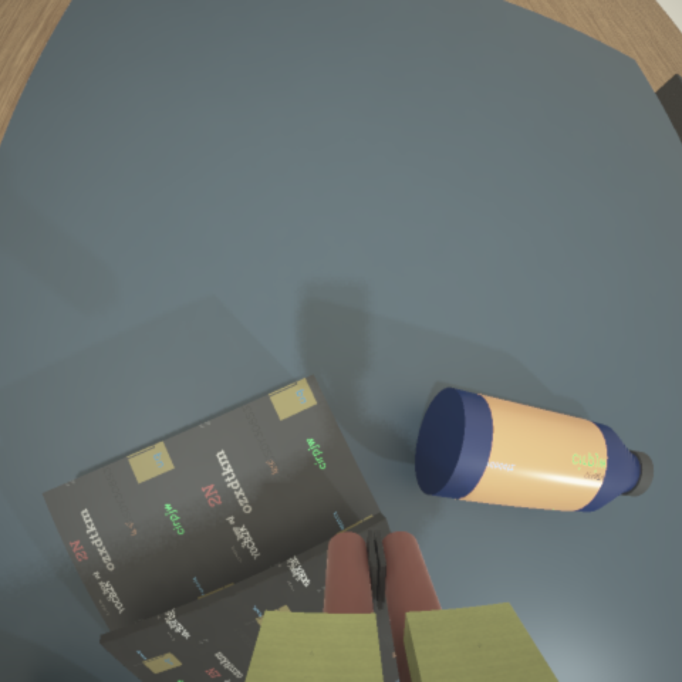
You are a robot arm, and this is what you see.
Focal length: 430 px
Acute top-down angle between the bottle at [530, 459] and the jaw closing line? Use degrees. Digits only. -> 11
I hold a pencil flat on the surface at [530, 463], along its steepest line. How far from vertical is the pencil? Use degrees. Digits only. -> 78
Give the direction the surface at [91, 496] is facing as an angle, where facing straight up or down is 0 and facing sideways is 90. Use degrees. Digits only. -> 0
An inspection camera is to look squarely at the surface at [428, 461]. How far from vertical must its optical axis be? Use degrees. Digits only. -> 90
